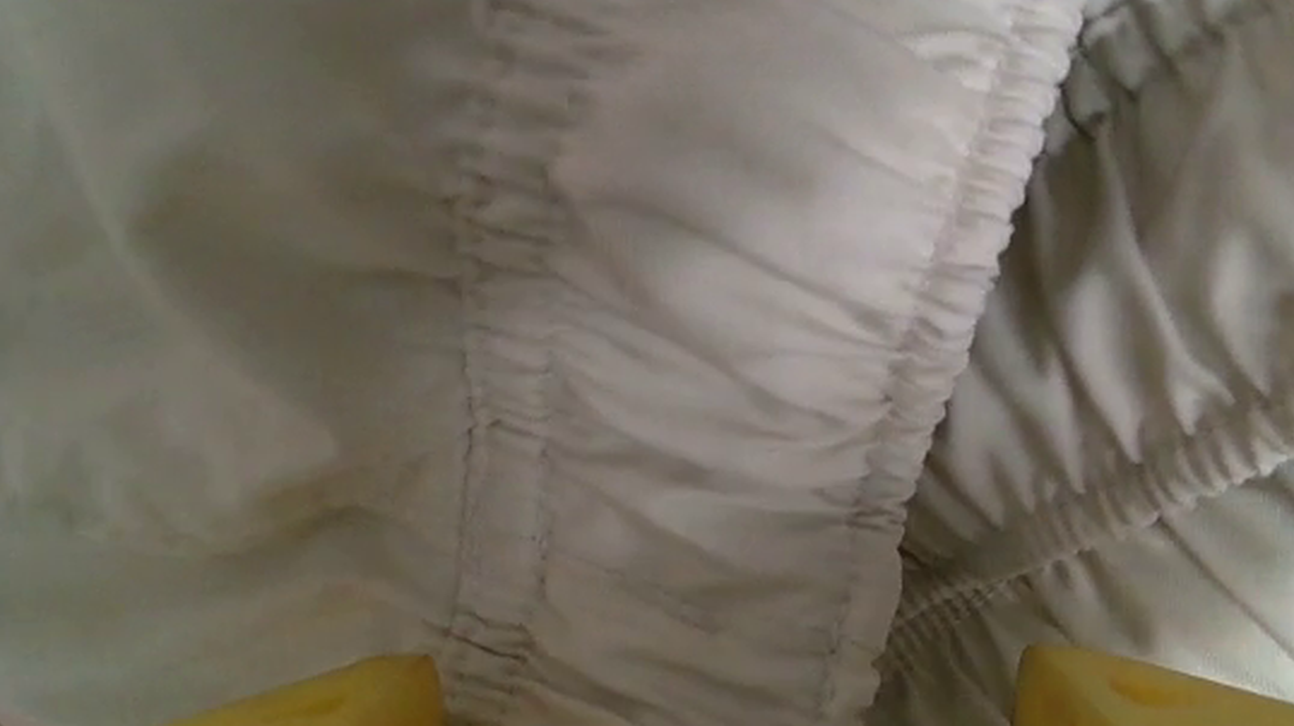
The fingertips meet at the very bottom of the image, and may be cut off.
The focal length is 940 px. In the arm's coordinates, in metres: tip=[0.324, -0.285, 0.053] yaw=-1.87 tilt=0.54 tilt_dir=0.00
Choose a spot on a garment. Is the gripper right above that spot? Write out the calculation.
Garment: at (479, 181)
Spot straight below the gripper: (728, 692)
Error right in the picture ~ -0.022 m
Error up in the picture ~ 0.051 m
Picture right, in the arm's axes = (cos(yaw), sin(yaw)) = (cos(-1.87), sin(-1.87)) = (-0.295, -0.956)
Picture up, in the arm's axes = (-sin(yaw), cos(yaw)) = (0.956, -0.295)
Move = error right * picture right + error up * picture up = -0.022 * (-0.295, -0.956) + 0.051 * (0.956, -0.295) = (0.055, 0.006) m
Goal = tip + move = (0.324, -0.285) + (0.055, 0.006) = (0.379, -0.279) m
Distance to move = sqrt(0.055**2 + 0.006**2) = 0.055 m
Lined up (within 0.02 m)? 0.055 >= 0.02, so no
